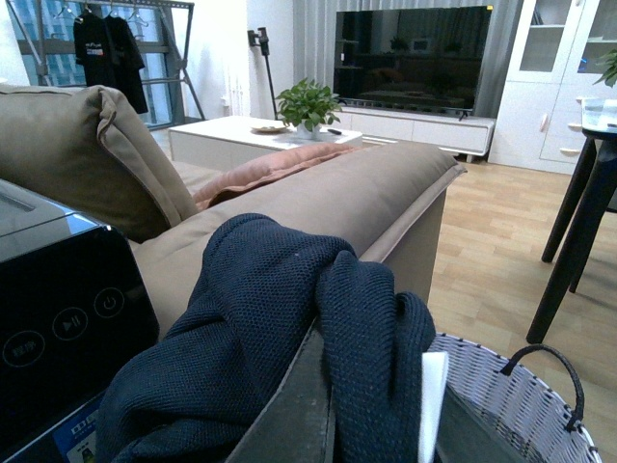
(1) Can you tell if the clothes located at (251, 309) is closer to the camera than the sofa located at (318, 203)? Answer yes or no.
Solution: yes
(2) Where along the depth axis is the spot at (463, 350), counting from the camera? A rough figure will do.
Solution: approx. 29 inches
(3) distance camera the spot at (388, 270)
A rough figure will do.
Solution: approx. 3 inches
(4) In terms of depth, which comes first from the camera: the spot at (66, 147) or the white tag located at (432, 404)?
Solution: the white tag located at (432, 404)
(5) Compare the depth of the spot at (59, 368) and the spot at (410, 176). Which is farther?
Solution: the spot at (410, 176)
(6) Distance, the white tag located at (432, 404) to the clothes located at (251, 309)? A rough figure will do.
Solution: approx. 2 inches
(7) Camera-to-spot at (615, 383) range? A rough figure will do.
Solution: approx. 43 inches
